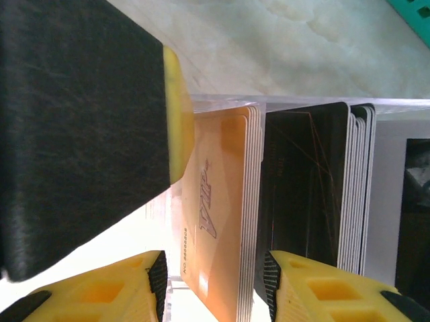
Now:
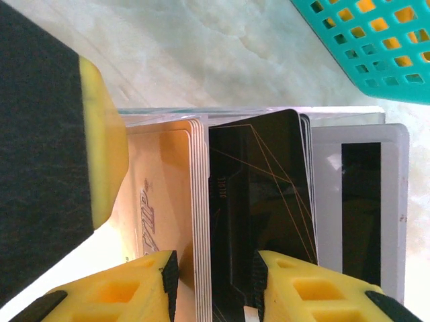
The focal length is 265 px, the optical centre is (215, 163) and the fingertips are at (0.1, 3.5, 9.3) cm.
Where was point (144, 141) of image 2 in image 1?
[208, 126]
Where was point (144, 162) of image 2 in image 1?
[206, 144]
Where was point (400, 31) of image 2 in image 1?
out of view
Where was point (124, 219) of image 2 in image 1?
[186, 195]
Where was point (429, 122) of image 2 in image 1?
out of view
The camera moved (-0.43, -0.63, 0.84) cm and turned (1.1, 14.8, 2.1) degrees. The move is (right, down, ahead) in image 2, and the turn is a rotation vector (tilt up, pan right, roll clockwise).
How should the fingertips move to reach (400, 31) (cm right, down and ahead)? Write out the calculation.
Same point in image 1: out of view, so can't triangulate
Estimated depth: about 10.9 cm
Right of the camera = (x - centre x) * depth / focal length = (400 - 215) * 10.9 / 265 = 7.6 cm
Down from the camera = (y - centre y) * depth / focal length = (31 - 163) * 10.9 / 265 = -5.4 cm
From the fingertips = (right, down, depth) - fingertips = (7.6, -5.4, 10.9) - (0.1, 3.5, 9.3) = (7.5, -8.9, 1.6) cm
Between the fingers? no
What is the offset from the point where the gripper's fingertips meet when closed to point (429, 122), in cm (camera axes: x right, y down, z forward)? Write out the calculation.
Same point in image 1: out of view, so can't triangulate
Estimated depth: about 19.5 cm
Right of the camera: about 16.0 cm
Down from the camera: about -3.1 cm
From the fingertips = (right, down, depth) - fingertips = (16.0, -3.1, 19.5) - (0.1, 3.5, 9.3) = (15.9, -6.6, 10.2) cm
Between the fingers? no
